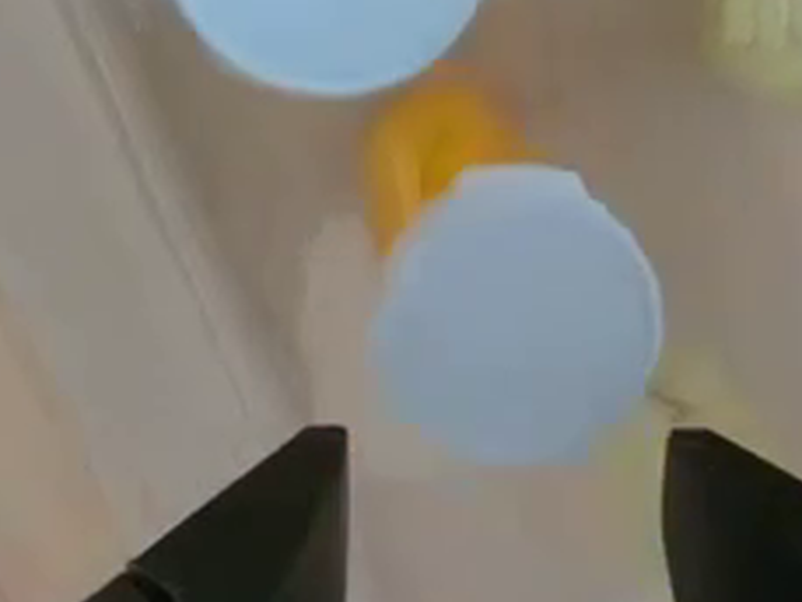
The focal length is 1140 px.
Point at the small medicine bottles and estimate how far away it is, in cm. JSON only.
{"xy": [520, 313], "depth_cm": 10.3}
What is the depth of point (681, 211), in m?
0.174
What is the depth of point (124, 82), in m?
0.157
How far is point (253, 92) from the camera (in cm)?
16.0
